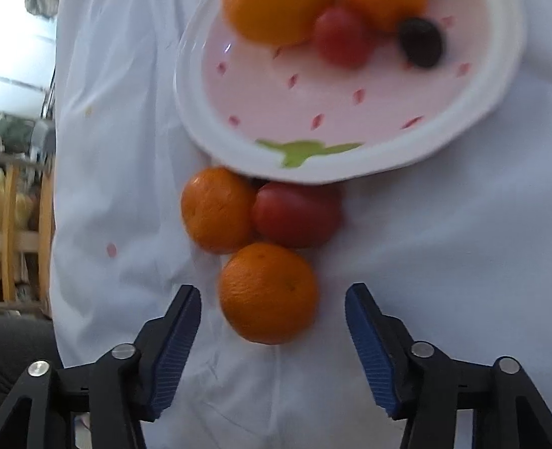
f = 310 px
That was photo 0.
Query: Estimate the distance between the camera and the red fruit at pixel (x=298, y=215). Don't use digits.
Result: twelve centimetres
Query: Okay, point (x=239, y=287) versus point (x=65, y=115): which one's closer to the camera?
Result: point (x=239, y=287)
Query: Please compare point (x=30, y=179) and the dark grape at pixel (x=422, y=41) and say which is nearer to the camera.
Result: the dark grape at pixel (x=422, y=41)
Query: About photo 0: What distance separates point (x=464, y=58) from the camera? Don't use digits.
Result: eleven centimetres
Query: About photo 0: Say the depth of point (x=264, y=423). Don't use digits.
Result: thirteen centimetres
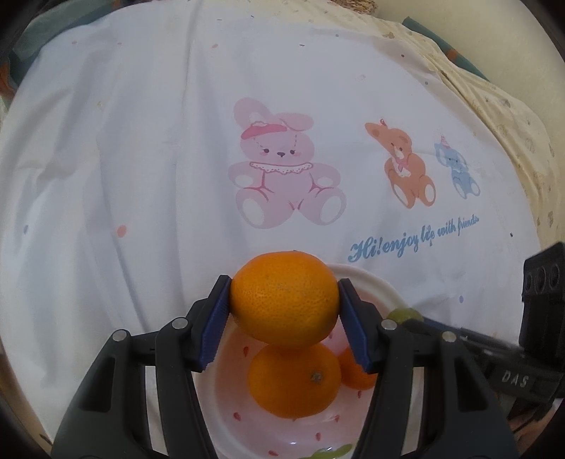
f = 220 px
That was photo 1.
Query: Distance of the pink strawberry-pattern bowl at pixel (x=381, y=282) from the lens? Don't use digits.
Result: seventeen centimetres
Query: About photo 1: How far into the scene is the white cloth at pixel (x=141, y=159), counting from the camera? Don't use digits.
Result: sixteen centimetres
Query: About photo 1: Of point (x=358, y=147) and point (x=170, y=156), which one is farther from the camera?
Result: point (x=358, y=147)
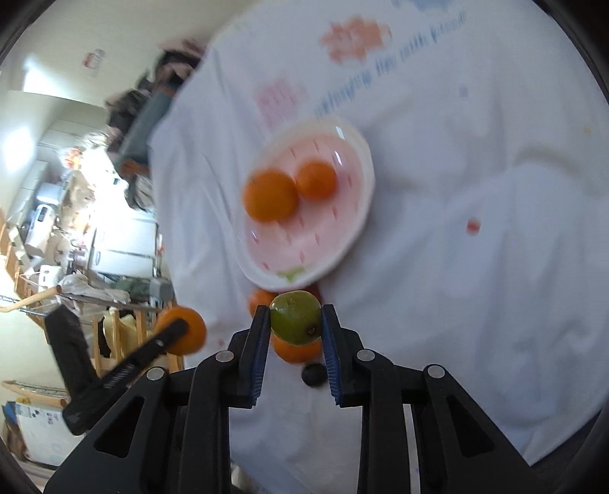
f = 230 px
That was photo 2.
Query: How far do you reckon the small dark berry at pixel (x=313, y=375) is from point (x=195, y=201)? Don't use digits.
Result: thirty-eight centimetres
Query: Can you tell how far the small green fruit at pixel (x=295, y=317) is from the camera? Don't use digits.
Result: twelve centimetres
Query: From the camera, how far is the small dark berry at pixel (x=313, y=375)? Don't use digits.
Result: eighteen centimetres
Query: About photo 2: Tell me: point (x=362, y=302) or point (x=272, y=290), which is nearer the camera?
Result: point (x=362, y=302)
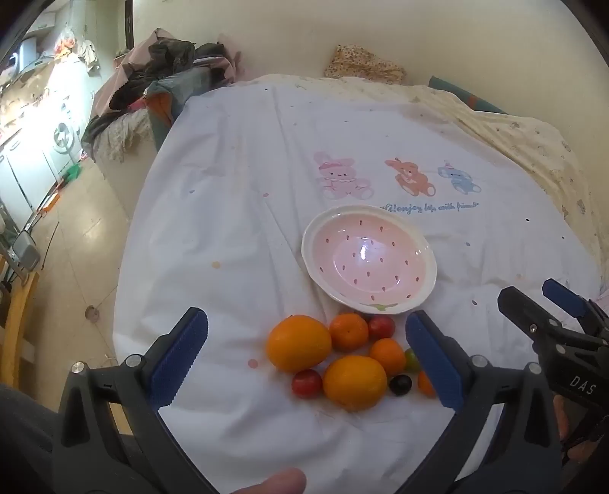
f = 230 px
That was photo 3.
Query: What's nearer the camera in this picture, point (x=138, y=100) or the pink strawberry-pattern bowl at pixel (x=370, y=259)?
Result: the pink strawberry-pattern bowl at pixel (x=370, y=259)
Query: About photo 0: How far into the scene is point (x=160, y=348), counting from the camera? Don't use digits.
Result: eight centimetres
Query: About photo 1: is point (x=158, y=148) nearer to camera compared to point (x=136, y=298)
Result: no
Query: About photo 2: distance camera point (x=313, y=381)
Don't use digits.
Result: eighteen centimetres
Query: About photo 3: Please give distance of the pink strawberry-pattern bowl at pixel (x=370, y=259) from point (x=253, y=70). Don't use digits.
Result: one hundred fifty centimetres
